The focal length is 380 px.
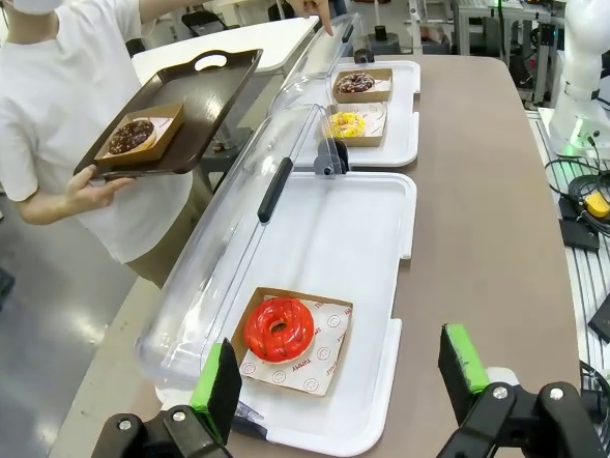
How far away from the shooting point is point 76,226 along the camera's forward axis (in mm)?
2353

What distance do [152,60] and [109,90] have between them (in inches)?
44.46

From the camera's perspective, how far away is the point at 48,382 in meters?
1.50

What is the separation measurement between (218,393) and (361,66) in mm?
984

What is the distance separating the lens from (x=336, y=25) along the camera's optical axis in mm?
777

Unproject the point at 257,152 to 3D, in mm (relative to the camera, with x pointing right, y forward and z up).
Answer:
(-62, 482, 99)

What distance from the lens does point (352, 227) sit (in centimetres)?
60.2

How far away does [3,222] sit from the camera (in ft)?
8.80

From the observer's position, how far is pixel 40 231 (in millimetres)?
2408

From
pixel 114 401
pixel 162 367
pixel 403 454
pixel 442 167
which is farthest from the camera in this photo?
pixel 114 401

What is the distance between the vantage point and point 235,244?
0.38 meters

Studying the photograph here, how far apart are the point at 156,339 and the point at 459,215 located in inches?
18.96

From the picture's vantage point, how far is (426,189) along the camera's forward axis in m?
0.63

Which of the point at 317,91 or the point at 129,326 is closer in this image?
the point at 317,91

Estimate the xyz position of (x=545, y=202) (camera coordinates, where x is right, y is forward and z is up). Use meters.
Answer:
(0.413, 0.555, 0.046)

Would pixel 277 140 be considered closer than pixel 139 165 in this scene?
Yes

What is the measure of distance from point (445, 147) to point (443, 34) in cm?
204.0

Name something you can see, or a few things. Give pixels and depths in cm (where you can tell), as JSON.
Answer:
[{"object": "red donut", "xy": [279, 328], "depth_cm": 48.0}, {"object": "clear lid", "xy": [233, 228]}, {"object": "white tray", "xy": [338, 238], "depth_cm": 59.3}]
